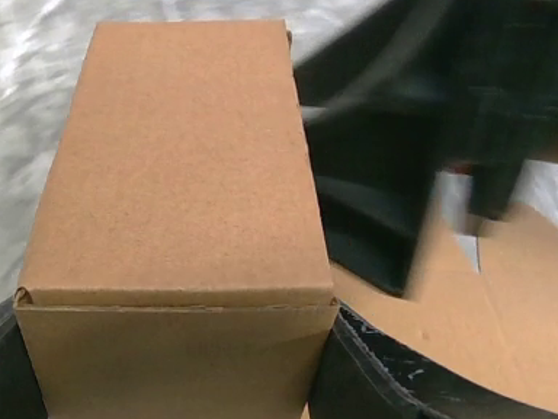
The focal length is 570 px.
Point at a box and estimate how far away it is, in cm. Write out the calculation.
Pixel: (175, 298)
Edges: (23, 266), (326, 260)
Span in the image = sqrt((326 - 23)**2 + (266 - 260)**2) = 303 px
Actual span ~ 5.6 cm
Depth = focal length * actual span / span in the image = 570 * 5.6 / 303 = 10.5 cm
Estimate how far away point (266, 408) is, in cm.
12.6
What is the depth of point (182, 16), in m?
0.364
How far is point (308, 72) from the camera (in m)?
0.253
